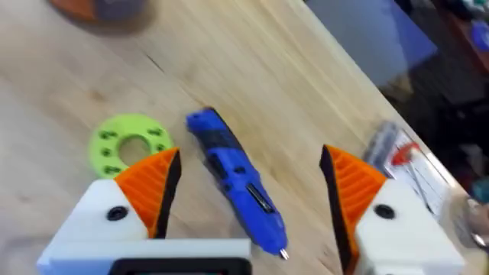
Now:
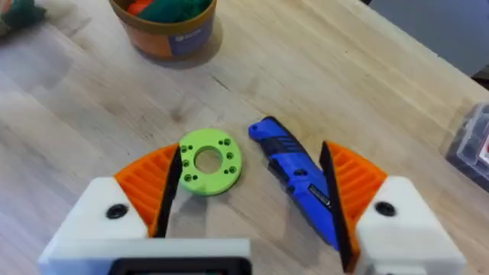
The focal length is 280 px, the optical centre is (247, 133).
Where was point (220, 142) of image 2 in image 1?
[149, 131]
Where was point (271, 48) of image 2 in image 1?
[215, 34]
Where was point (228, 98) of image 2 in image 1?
[163, 82]
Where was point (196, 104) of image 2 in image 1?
[124, 83]
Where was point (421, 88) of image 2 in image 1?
[345, 98]
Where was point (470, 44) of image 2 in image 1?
[376, 62]
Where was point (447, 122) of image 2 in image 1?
[362, 133]
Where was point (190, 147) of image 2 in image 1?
[114, 133]
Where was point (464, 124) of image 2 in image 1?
[375, 137]
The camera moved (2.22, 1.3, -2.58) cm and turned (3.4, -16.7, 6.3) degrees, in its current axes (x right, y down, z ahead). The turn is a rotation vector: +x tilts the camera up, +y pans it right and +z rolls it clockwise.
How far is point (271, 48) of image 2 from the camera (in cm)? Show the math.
In image 1: (215, 34)
Lens distortion: small
Without the rotation = (215, 34) rotated by (-3.4, 16.7, -6.3) degrees = (287, 52)
Parallax in x = 287 - 271 = 16 px
Pixels from centre = 287 - 247 = 40 px
Depth = (focal length · move right - pixels from centre · move ahead) / parallax = (280 · 2.22 - 40 · (-2.58)) / 16 = (621.6 - (-103.2)) / 16 = 724.8 / 16 = 45.3 cm
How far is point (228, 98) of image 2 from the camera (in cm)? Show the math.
In image 1: (163, 82)
Lens distortion: small
Without the rotation = (163, 82) rotated by (-3.4, 16.7, -6.3) degrees = (243, 106)
Parallax in x = 243 - 228 = 15 px
Pixels from centre = 243 - 247 = -4 px
Depth = (focal length · move right - pixels from centre · move ahead) / parallax = (280 · 2.22 - (-4) · (-2.58)) / 15 = (621.6 - 10.32) / 15 = 611.28 / 15 = 40.8 cm
